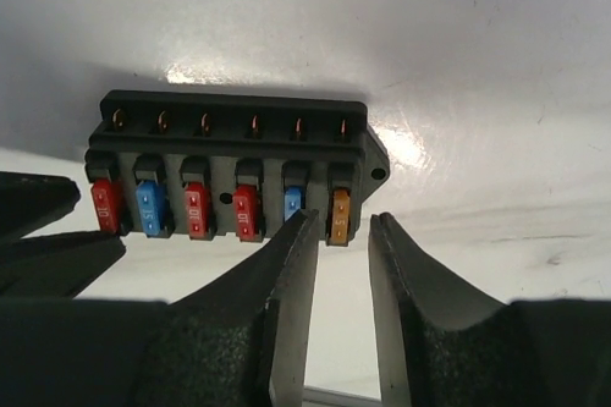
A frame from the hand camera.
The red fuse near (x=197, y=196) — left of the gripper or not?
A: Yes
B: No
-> A
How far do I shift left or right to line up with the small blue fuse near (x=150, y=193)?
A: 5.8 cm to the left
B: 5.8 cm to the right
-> A
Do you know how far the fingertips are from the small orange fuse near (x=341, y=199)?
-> 0.8 cm
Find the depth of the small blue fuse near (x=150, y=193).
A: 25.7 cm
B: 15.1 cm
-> B
